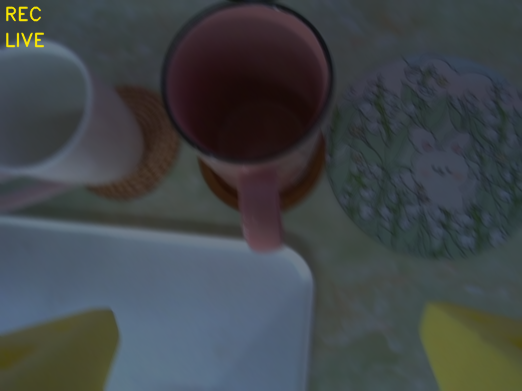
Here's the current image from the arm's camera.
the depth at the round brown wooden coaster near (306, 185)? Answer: 0.266 m.
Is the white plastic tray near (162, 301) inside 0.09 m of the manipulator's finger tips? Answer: No.
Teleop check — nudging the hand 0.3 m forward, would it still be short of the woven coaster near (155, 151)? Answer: No.
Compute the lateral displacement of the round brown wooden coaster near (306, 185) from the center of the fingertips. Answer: 0.034 m right.
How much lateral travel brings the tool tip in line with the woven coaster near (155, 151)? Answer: 0.098 m left.
